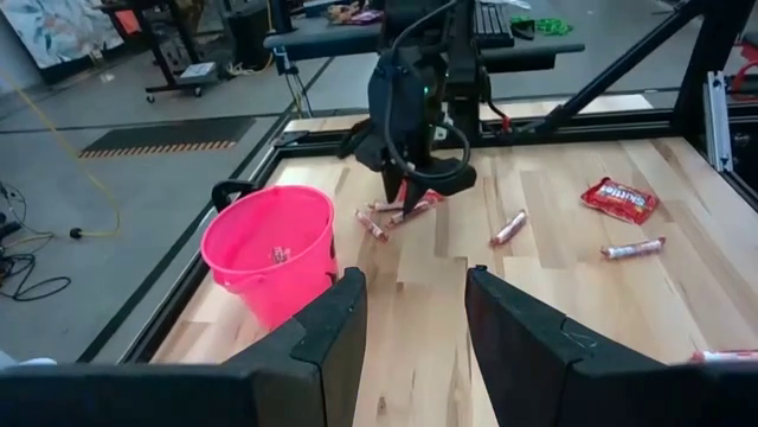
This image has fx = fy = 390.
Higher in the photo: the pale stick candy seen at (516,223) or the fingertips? the pale stick candy seen at (516,223)
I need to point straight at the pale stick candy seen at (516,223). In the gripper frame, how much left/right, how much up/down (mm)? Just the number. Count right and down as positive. [171, 130]
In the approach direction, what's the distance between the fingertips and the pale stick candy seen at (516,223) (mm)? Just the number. 390
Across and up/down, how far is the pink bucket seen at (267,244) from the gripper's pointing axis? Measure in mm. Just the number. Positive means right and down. [-161, 149]
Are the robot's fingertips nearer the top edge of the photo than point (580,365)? yes
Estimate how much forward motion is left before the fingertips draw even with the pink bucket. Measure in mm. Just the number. 359
